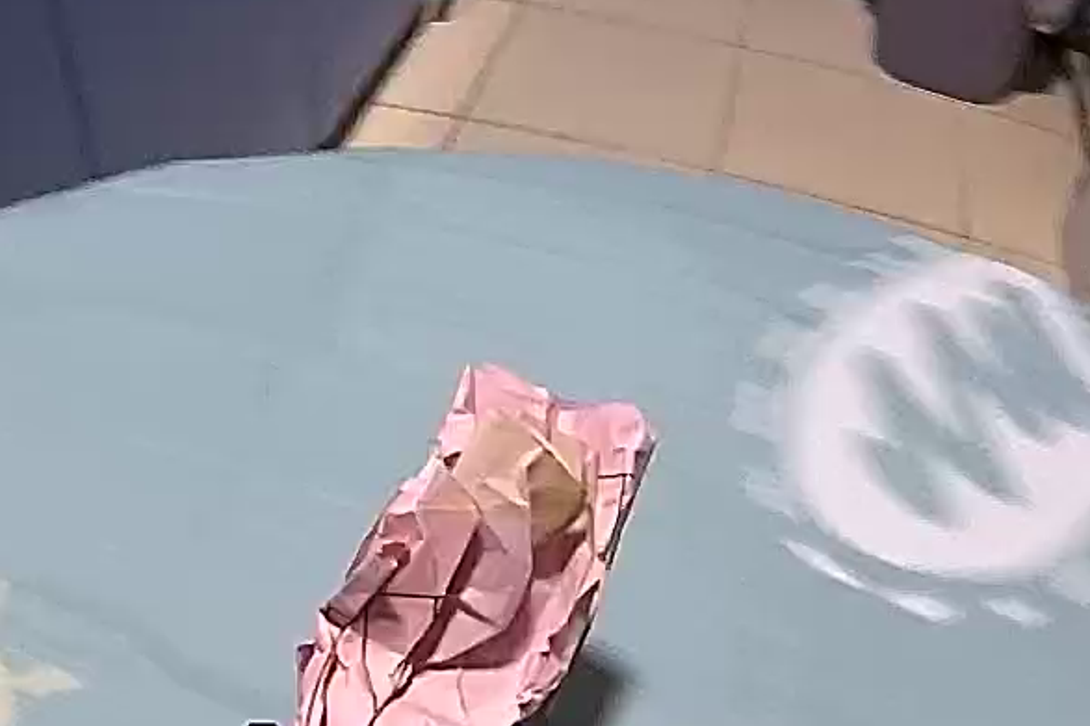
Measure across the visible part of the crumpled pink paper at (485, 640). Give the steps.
True size ≈ 2.6 cm
Edges: (347, 569), (561, 679)
Size in the image = sqrt((561 - 347)^2 + (679 - 569)^2) = 241 px
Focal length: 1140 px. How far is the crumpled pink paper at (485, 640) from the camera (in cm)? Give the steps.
Distance = focal length * true size / size in the image = 1140 * 2.6 / 241 = 12.3 cm
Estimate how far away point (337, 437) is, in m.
0.209
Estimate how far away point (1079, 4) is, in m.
1.188
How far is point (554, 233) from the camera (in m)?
0.243
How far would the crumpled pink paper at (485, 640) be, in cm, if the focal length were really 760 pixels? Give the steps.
Distance = focal length * true size / size in the image = 760 * 2.6 / 241 = 8.2 cm
